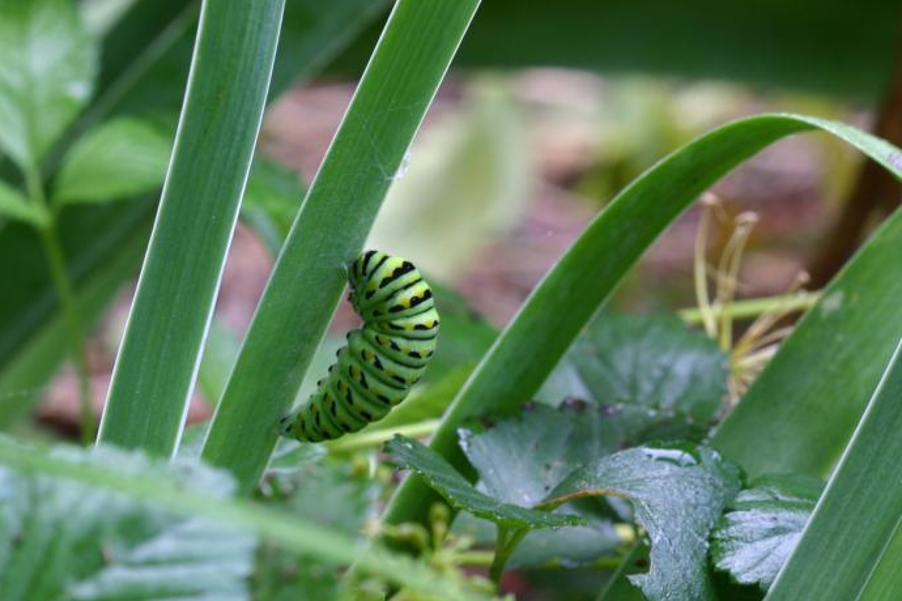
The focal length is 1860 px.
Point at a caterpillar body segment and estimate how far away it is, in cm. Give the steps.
Position in the image: (373, 350)
Endpoints: (326, 439), (416, 268)
Apparent span = √((416 − 326)² + (439 − 268)²) = 193 px
True span ≈ 3.1 cm
Depth = focal length × true span ÷ apparent span = 1860 × 3.1 ÷ 193 = 29.9 cm
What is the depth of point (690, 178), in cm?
29.8
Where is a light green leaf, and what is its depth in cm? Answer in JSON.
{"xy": [672, 528], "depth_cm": 28.5}
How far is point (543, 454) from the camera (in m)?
0.319
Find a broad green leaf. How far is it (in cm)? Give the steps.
Position in the image: (558, 446)
Endpoints: (469, 461), (692, 425)
Apparent span = √((692 − 469)² + (461 − 425)²) = 226 px
True span ≈ 3.9 cm
Depth = focal length × true span ÷ apparent span = 1860 × 3.9 ÷ 226 = 32.1 cm
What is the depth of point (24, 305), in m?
0.538
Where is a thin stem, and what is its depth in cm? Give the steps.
Position in the image: (72, 325)
Endpoints: (51, 221), (90, 443)
Apparent span = √((90 − 51)² + (443 − 221)²) = 225 px
True span ≈ 4.9 cm
Depth = focal length × true span ÷ apparent span = 1860 × 4.9 ÷ 225 = 40.5 cm
